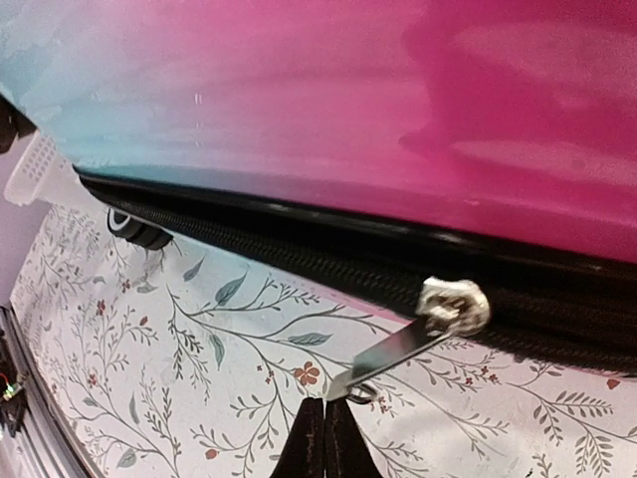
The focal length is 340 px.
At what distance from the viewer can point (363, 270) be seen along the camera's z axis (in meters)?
0.08

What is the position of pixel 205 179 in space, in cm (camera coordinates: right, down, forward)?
(-3.4, -1.7, 9.5)

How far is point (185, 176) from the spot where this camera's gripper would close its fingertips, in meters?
0.08

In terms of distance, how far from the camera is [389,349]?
0.265ft

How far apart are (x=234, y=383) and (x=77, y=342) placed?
22.8cm

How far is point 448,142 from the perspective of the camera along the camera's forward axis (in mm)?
48

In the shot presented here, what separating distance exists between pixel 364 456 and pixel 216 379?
0.18m

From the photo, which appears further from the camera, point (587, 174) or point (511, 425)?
point (511, 425)

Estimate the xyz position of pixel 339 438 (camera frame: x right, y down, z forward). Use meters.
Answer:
(0.005, 0.047, 0.069)

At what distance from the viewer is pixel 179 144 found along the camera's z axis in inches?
3.38

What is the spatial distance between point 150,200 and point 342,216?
8.5 centimetres

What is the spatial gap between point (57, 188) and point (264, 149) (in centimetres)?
36.5

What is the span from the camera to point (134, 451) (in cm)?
20.9

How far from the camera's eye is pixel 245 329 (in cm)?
22.3

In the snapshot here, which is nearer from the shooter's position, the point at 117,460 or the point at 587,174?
the point at 587,174

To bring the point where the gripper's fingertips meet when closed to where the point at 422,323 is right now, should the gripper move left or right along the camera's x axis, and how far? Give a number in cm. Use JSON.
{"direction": "right", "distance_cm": 2.2}

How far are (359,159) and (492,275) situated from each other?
0.04 meters

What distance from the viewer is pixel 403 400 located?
6.49 inches

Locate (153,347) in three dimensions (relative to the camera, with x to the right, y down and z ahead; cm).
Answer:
(-13.8, 9.1, 24.8)

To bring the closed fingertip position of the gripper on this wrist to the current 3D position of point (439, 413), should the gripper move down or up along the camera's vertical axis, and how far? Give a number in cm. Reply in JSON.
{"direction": "down", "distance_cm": 4.0}

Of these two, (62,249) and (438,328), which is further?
(62,249)

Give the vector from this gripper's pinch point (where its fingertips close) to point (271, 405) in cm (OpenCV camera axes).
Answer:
(-3.2, 5.2, 9.8)

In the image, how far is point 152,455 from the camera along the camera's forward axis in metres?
0.20

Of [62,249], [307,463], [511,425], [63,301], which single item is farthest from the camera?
[62,249]

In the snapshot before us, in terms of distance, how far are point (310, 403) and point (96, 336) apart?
0.31 metres

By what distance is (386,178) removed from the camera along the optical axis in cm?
6.2

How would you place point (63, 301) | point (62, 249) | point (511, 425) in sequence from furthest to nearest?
1. point (62, 249)
2. point (63, 301)
3. point (511, 425)
